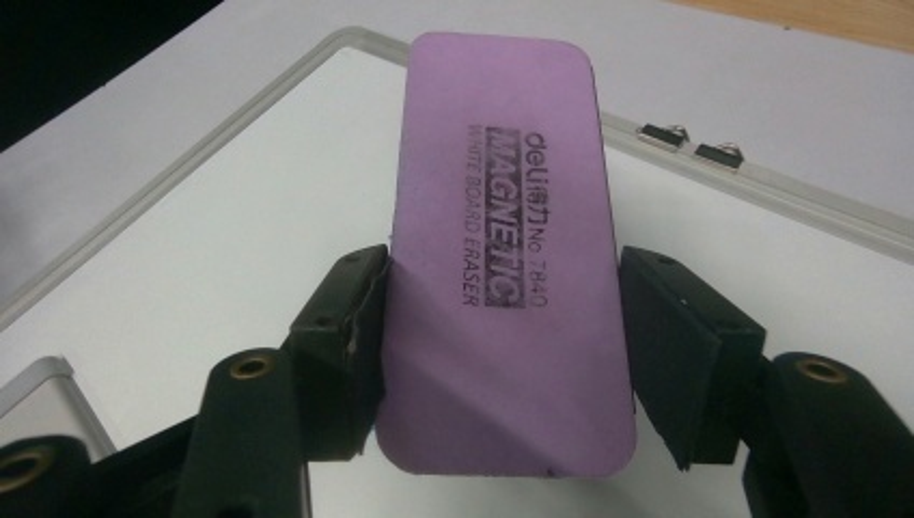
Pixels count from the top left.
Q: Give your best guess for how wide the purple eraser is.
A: 4.6 cm
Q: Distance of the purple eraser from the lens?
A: 8.5 cm
